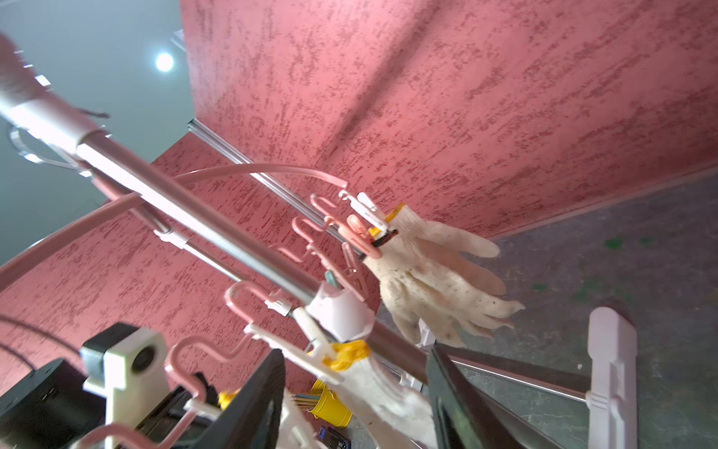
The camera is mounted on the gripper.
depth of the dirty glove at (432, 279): 30.1 cm
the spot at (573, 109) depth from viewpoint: 40.9 cm
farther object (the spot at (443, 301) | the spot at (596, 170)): the spot at (596, 170)
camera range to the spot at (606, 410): 29.9 cm
